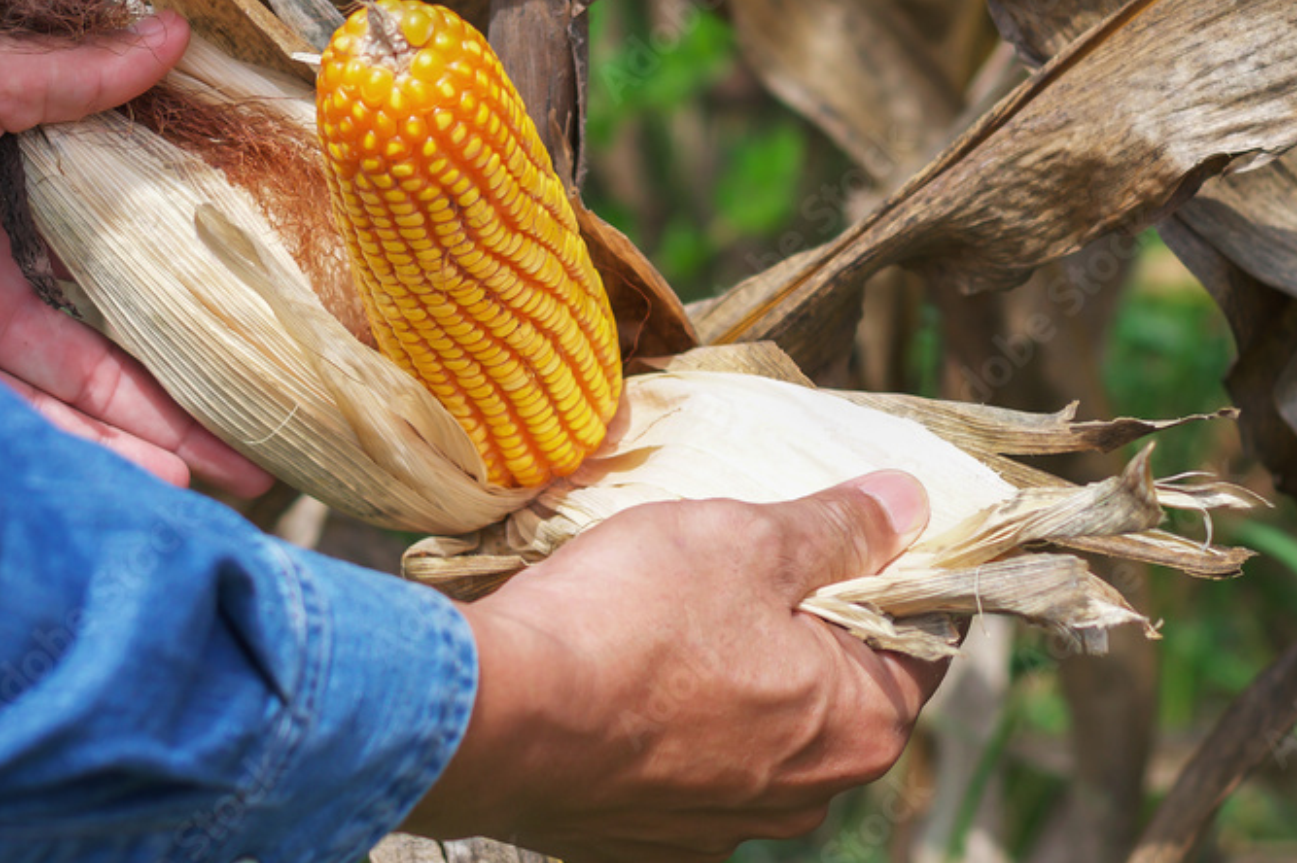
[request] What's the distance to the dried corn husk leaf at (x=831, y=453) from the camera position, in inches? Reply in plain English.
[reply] Relative to the camera, the dried corn husk leaf at (x=831, y=453) sits at a depth of 15.9 inches.
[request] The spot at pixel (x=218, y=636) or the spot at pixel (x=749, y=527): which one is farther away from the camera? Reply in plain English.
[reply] Measured from the camera, the farther of the spot at pixel (x=218, y=636) and the spot at pixel (x=749, y=527) is the spot at pixel (x=749, y=527).
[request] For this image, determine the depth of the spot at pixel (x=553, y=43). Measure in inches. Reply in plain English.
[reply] Relative to the camera, the spot at pixel (x=553, y=43) sits at a depth of 16.0 inches.
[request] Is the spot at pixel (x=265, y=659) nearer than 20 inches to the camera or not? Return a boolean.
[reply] true
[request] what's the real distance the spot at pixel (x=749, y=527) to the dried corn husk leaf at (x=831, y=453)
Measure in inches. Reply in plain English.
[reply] From the spot at pixel (x=749, y=527) to the dried corn husk leaf at (x=831, y=453) it is 1.8 inches.
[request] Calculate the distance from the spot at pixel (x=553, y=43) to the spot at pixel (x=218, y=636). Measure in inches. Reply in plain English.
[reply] The segment joining the spot at pixel (x=553, y=43) and the spot at pixel (x=218, y=636) has a length of 6.8 inches.
